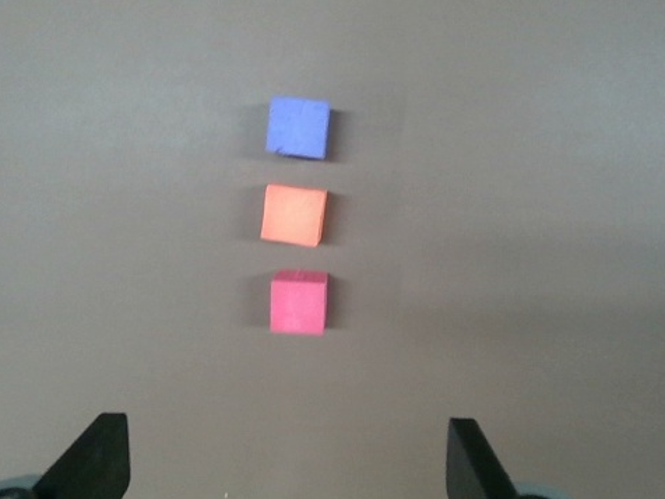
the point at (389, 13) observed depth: 60.5 centimeters.
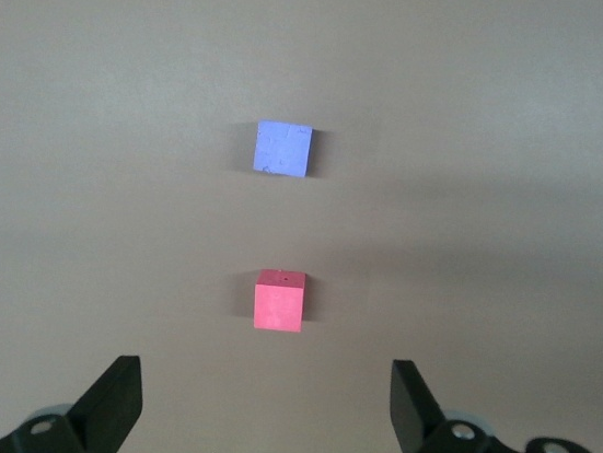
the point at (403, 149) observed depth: 54.1 centimeters.
